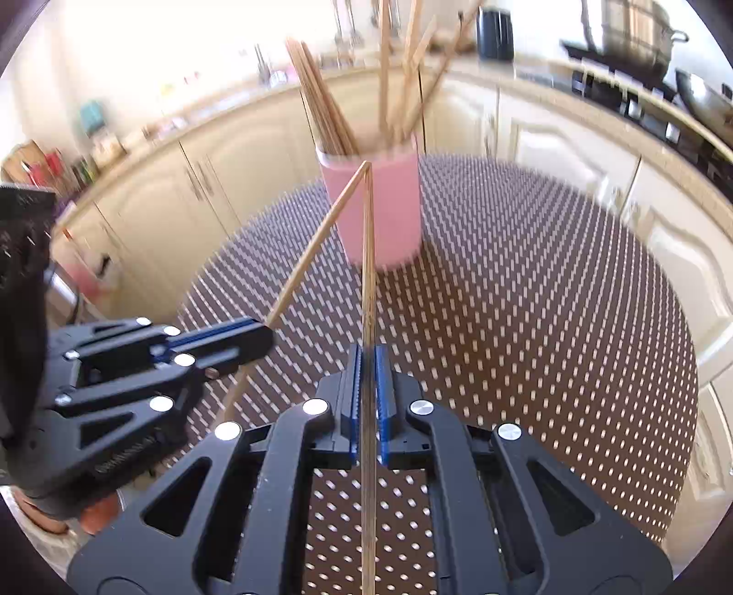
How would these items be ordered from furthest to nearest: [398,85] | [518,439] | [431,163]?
[398,85] > [431,163] > [518,439]

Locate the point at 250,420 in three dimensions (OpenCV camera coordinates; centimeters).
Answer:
(-8.7, 10.3, 17.7)

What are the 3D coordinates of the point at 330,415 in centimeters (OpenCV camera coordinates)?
(-1.1, 3.8, 7.3)

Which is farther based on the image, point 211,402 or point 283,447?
point 211,402

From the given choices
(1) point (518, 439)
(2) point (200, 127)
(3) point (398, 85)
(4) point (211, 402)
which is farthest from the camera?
(3) point (398, 85)

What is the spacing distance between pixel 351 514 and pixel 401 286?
0.592 ft

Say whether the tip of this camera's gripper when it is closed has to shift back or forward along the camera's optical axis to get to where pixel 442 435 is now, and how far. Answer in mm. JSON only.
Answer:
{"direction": "back", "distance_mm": 66}

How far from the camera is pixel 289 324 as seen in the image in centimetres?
22.9

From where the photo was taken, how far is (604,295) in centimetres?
19.2

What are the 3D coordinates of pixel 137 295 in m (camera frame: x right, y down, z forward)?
(-1.031, 0.064, 0.945)

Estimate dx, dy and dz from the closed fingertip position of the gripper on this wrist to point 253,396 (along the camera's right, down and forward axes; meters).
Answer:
(-0.088, 0.051, 0.060)

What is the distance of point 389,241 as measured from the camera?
0.236m

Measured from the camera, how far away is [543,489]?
45 millimetres

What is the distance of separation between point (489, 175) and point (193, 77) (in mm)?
1427

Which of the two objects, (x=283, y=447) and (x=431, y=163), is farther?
(x=431, y=163)

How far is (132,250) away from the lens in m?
0.816

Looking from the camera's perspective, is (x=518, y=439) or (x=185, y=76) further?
(x=185, y=76)

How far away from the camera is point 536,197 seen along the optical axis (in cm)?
29.3

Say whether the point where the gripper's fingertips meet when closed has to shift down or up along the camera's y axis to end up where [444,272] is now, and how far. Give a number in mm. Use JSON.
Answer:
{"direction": "up", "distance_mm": 45}

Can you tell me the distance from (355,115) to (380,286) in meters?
0.843

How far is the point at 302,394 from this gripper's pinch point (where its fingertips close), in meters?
0.086

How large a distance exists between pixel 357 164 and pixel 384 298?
0.358 feet

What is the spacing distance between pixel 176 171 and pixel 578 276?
1052mm

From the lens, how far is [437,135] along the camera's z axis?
93.1 cm

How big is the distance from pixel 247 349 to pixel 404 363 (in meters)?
0.112

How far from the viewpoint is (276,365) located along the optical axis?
20.4 cm

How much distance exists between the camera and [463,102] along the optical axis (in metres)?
0.696
